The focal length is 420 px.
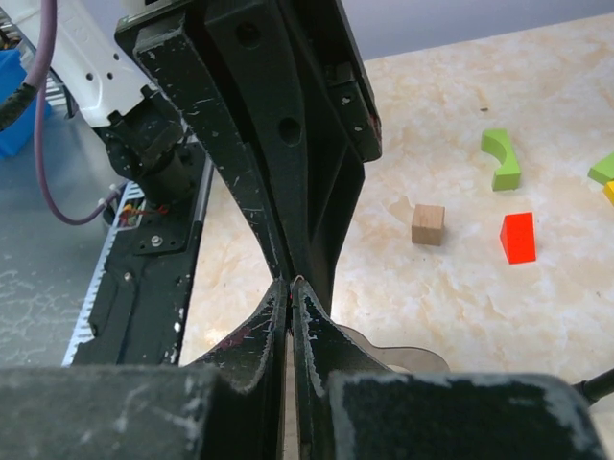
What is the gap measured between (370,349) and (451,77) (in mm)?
430

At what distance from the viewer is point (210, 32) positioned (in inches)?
4.74

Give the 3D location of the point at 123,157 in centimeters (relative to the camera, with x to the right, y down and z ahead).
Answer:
(-20.2, -7.9, 45.2)

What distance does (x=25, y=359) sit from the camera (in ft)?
1.46

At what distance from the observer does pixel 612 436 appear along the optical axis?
305 mm

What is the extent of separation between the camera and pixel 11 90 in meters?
0.69

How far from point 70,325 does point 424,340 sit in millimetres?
382

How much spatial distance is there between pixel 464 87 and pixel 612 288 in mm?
337

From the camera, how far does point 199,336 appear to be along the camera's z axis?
427mm

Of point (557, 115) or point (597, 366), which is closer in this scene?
point (597, 366)

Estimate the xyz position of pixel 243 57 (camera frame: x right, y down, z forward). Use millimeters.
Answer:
(-19, -52, 125)

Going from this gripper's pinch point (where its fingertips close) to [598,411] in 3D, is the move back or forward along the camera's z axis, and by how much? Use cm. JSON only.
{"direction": "forward", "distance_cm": 16.7}

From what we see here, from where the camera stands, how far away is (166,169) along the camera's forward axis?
506 mm

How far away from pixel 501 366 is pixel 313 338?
319mm

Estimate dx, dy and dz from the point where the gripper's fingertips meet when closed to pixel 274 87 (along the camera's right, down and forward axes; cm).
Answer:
(-0.5, -6.6, -1.9)

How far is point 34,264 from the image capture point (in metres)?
0.53

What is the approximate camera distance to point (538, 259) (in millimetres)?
403

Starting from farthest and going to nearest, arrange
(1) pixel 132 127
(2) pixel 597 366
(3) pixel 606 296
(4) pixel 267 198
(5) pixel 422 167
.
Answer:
(5) pixel 422 167, (1) pixel 132 127, (3) pixel 606 296, (2) pixel 597 366, (4) pixel 267 198

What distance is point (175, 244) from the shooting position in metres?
0.50

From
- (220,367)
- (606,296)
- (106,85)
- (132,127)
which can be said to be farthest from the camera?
(132,127)

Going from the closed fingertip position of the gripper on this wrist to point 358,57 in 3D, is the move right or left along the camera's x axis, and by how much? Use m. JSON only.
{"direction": "right", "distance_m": 0.026}

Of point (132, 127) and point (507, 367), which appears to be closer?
point (507, 367)

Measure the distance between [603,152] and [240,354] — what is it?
1.743 feet

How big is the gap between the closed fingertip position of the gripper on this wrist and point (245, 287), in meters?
0.31

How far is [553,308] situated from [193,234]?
0.40 metres

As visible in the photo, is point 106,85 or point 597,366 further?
point 106,85

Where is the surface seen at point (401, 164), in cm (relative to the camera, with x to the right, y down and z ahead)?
(11.7, -8.2, 51.9)
